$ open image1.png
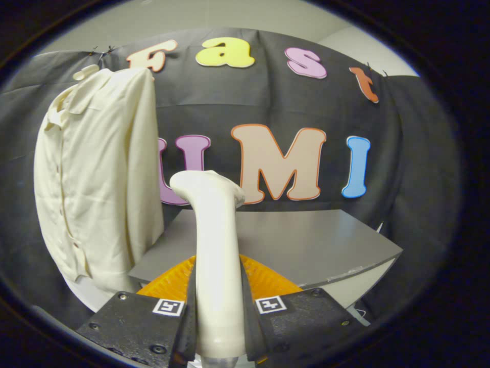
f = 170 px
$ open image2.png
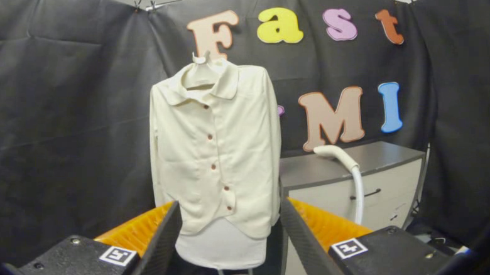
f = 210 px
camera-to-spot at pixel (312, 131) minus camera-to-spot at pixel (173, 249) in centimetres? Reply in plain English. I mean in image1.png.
About 30.2 cm further away.
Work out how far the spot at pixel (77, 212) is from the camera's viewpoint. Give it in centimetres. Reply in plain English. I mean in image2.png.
The camera is 48.8 cm from the spot at pixel (77, 212).
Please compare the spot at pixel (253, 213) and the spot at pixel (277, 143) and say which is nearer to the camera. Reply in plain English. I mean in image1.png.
It's the spot at pixel (253, 213).
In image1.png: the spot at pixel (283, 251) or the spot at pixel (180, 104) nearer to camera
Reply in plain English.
I'd say the spot at pixel (283, 251).
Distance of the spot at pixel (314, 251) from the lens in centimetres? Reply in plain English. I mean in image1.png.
The spot at pixel (314, 251) sits about 26.9 cm away.
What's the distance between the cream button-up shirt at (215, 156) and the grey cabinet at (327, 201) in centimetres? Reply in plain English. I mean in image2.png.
Estimated: 36.9 cm.
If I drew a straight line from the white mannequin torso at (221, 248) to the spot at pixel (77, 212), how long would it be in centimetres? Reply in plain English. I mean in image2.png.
Roughly 51.3 cm.
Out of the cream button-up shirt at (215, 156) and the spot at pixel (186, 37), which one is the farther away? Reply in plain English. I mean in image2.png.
The farther one is the spot at pixel (186, 37).
